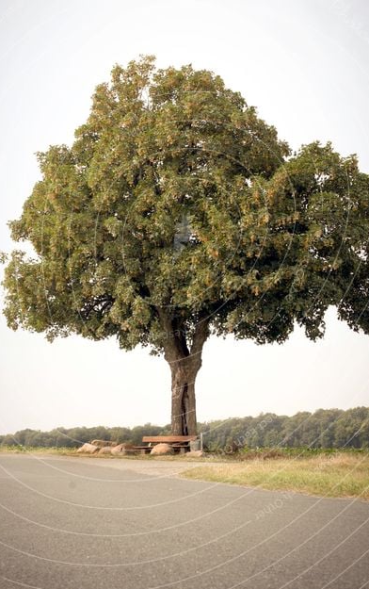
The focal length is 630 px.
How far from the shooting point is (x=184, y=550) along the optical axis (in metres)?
6.75

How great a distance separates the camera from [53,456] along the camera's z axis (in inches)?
1002

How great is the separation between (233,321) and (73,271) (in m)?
7.05

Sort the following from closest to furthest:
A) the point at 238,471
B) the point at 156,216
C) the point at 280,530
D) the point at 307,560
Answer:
the point at 307,560, the point at 280,530, the point at 238,471, the point at 156,216

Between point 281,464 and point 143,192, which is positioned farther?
point 143,192

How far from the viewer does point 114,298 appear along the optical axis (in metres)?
28.9

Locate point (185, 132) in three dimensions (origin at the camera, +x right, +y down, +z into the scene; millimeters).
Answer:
(58, -6626, 25650)

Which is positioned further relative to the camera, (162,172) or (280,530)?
(162,172)

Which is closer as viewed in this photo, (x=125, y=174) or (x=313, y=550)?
(x=313, y=550)

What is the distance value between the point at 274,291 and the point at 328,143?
6831 mm

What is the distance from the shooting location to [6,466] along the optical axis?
1898 cm

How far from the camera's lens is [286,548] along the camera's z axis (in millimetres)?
6795

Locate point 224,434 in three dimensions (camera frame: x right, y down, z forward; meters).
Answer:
(1.86, 6.51, 29.90)

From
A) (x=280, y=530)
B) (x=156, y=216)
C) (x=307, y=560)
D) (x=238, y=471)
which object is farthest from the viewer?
(x=156, y=216)

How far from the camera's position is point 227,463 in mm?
20488

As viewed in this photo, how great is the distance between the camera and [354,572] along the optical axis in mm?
5667

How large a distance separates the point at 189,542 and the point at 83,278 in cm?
1997

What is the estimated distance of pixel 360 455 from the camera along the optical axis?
20271 mm

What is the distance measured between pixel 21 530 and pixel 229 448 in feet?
57.3

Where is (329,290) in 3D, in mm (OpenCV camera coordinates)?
(5848, -163, 25544)

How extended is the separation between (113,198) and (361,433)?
49.7 feet

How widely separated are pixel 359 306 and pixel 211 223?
8.56 meters

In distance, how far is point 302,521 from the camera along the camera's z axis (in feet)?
28.2
